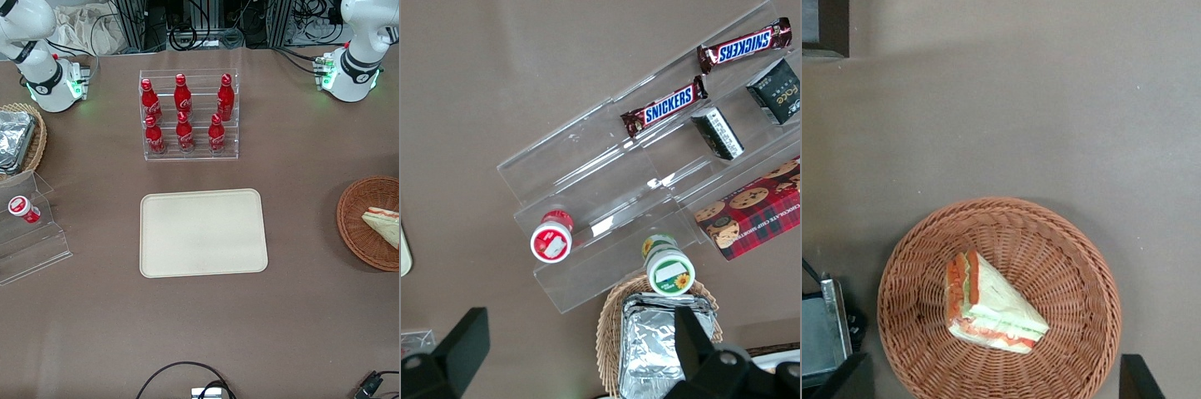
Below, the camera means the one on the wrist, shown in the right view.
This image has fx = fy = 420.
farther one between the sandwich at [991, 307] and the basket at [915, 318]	The basket
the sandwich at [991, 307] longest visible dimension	13.6 centimetres
